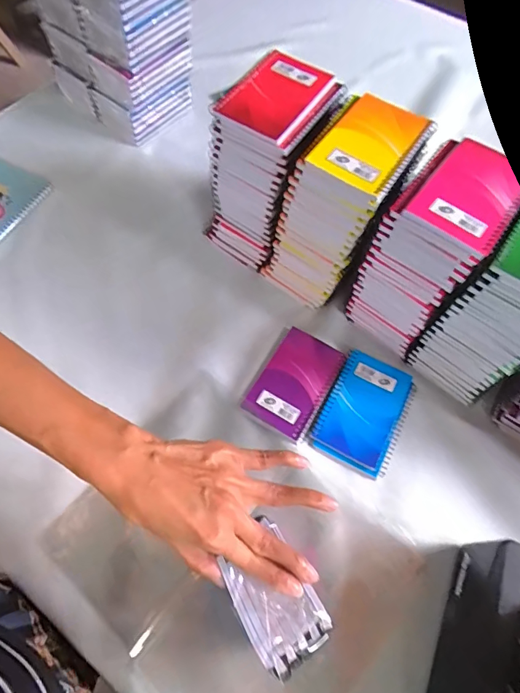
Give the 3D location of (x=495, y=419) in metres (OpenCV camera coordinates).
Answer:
(0.291, 0.091, 0.533)

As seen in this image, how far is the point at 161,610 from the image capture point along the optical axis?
429 millimetres

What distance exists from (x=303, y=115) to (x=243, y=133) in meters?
0.070

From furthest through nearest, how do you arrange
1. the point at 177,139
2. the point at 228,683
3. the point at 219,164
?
1. the point at 177,139
2. the point at 219,164
3. the point at 228,683

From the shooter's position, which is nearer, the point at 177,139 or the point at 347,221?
the point at 347,221

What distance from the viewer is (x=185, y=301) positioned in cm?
60.7

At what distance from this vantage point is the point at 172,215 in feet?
2.166

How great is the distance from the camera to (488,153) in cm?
43.8

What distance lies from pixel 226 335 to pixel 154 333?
9.7 centimetres

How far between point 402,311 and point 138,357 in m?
0.332

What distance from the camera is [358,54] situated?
3.134 feet

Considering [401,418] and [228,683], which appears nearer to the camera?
[228,683]

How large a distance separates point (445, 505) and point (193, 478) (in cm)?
33.0

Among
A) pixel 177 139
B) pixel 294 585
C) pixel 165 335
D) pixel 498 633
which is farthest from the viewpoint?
pixel 177 139

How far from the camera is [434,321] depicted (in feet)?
1.566

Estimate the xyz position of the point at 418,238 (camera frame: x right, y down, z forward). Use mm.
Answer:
(150, -103, 409)

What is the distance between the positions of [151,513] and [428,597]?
0.323 m

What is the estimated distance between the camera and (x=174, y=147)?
739 mm

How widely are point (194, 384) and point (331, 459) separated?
0.186 meters

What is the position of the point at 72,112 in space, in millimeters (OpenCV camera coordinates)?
(-327, -409, 755)

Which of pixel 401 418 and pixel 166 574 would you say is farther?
pixel 401 418

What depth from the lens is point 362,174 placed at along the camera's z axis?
418 millimetres

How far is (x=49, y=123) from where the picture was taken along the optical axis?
755mm
